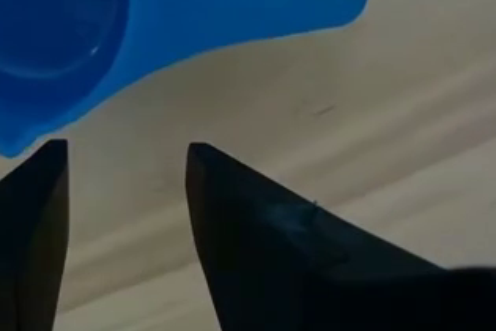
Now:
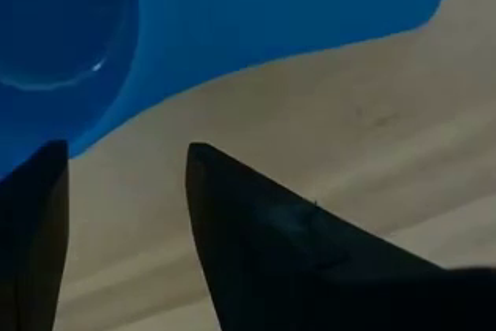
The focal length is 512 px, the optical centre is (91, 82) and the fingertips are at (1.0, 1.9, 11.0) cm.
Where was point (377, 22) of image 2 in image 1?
[316, 17]
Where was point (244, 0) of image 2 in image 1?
out of view
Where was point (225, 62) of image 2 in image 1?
[197, 42]
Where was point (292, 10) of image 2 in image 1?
[250, 4]
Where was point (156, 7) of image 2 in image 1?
out of view
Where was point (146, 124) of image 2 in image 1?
[126, 110]
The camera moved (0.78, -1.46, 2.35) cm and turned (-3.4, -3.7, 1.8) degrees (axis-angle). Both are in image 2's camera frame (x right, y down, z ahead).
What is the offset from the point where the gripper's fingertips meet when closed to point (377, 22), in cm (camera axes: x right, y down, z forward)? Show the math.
Same point in image 1: (316, 17)
Lens distortion: small
Corrected for the turn = (316, 17) rotated by (3.4, 3.7, -1.8) degrees = (356, -25)
Parallax in y = -25 - 22 = -47 px
Pixels from centre = -25 - 82 = -107 px
Depth = (focal length × move down - pixels from centre × move ahead) / parallax = (512 × (-1.46) - (-107) × 2.35) / (-47) = (-747.52 - (-251.45)) / (-47) = -496.07 / (-47) = 10.6 cm
Right of the camera = (x - centre x) × depth / focal length = (377 - 91) × 10.6 / 512 = 5.9 cm
Down from the camera = (y - centre y) × depth / focal length = (22 - 82) × 10.6 / 512 = -1.2 cm
From the fingertips = (right, down, depth) - fingertips = (5.9, -1.2, 10.6) - (1.0, 1.9, 11.0) = (4.9, -3.1, -0.4) cm
Would the fingertips close on that exact spot? no
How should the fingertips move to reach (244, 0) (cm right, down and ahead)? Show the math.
Same point in image 1: out of view, so can't triangulate
Depth by eye ≈ 10.2 cm
Right of the camera = (x - centre x) × depth / focal length = (244 - 91) × 10.2 / 512 = 3.0 cm
Down from the camera = (y - centre y) × depth / focal length = (0 - 82) × 10.2 / 512 = -1.6 cm
From the fingertips = (right, down, depth) - fingertips = (3.0, -1.6, 10.2) - (1.0, 1.9, 11.0) = (2.0, -3.5, -0.8) cm
Would the fingertips close on that exact spot? no
